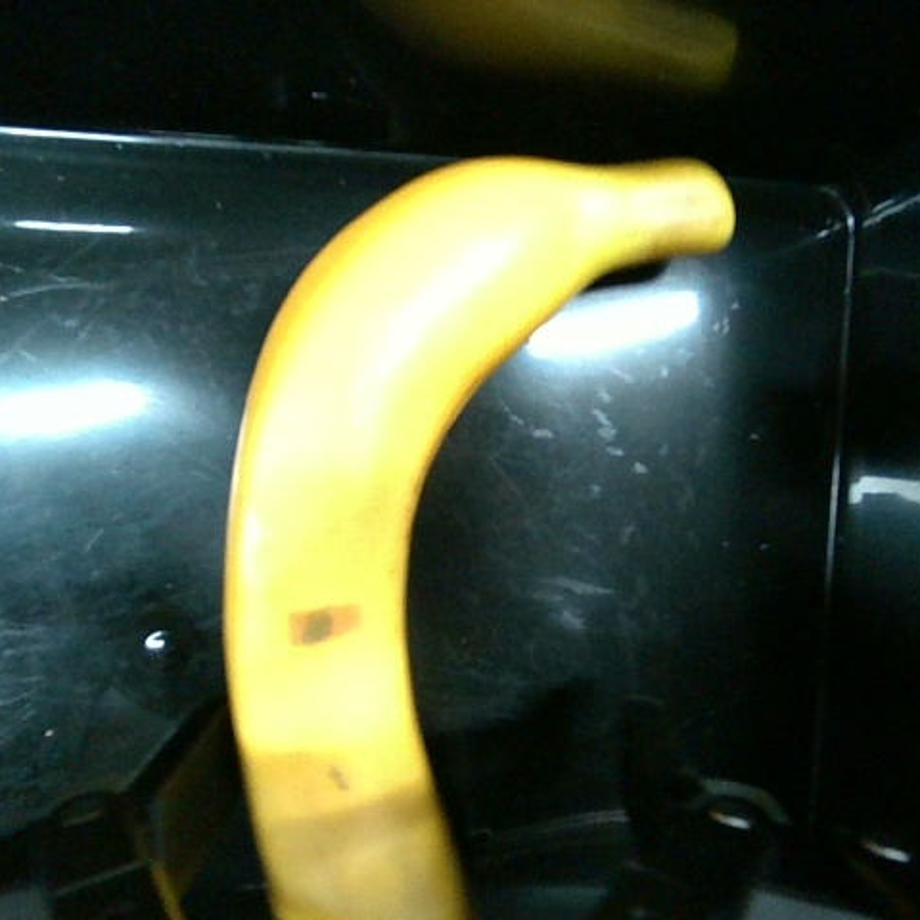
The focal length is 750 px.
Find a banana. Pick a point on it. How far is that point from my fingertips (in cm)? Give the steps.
Where the fingertips would meet: at (431, 749), depth: about 16.4 cm
Banana: at (426, 292), depth: about 12.3 cm
Forward = object depth - fingertip depth = 12.3 - 16.4 = -4.1 cm
Right of the fingertips: about 0.2 cm
Down from the fingertips: about -9.1 cm
Total distance = sqrt(forward^2 + right^2 + down^2) = sqrt((-4.1)^2 + 0.2^2 + (-9.1)^2) = 10.0 cm
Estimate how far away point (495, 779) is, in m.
0.167
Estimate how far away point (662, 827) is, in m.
0.121
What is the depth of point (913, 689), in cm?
14.9
